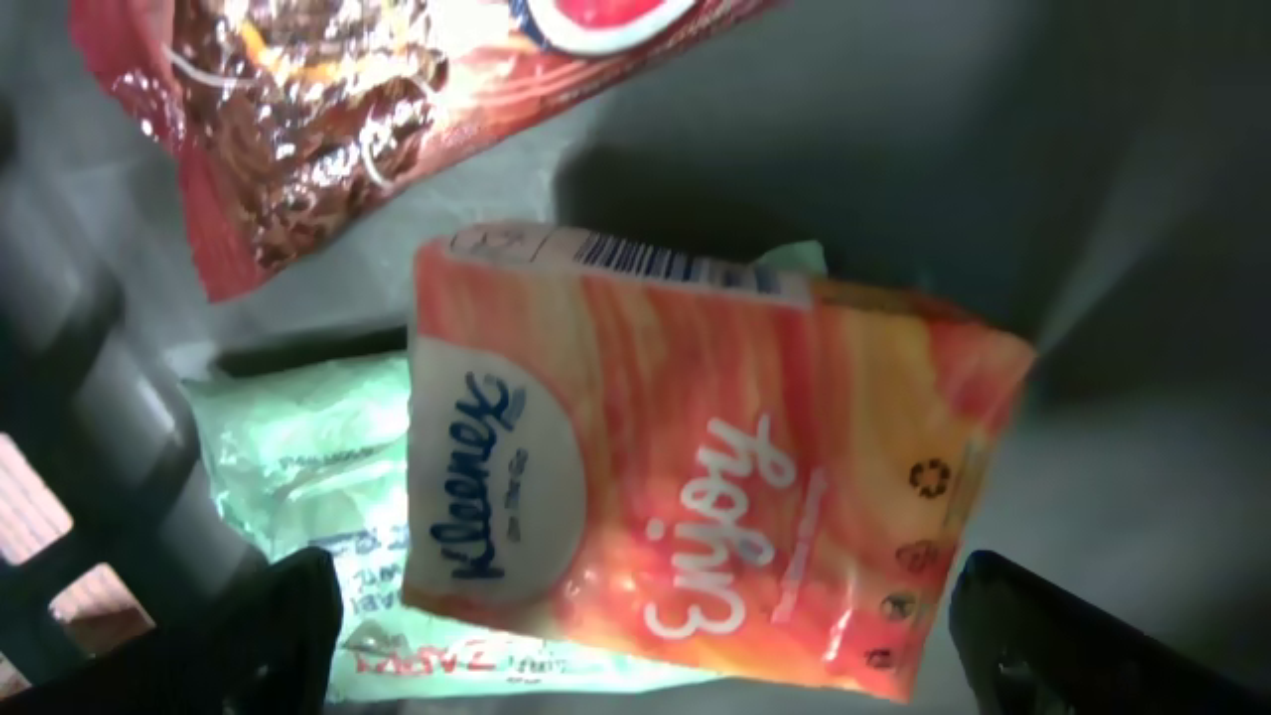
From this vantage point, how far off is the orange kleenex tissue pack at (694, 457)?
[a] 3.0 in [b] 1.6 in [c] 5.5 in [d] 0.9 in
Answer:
[a] 3.0 in
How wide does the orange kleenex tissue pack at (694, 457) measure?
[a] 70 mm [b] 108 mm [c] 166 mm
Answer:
[a] 70 mm
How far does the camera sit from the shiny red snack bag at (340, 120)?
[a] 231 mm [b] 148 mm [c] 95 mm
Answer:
[c] 95 mm
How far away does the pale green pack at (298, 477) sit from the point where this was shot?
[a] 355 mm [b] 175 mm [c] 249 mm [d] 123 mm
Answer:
[d] 123 mm
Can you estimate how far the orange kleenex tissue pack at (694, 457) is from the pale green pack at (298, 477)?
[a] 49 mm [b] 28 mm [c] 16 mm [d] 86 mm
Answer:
[d] 86 mm
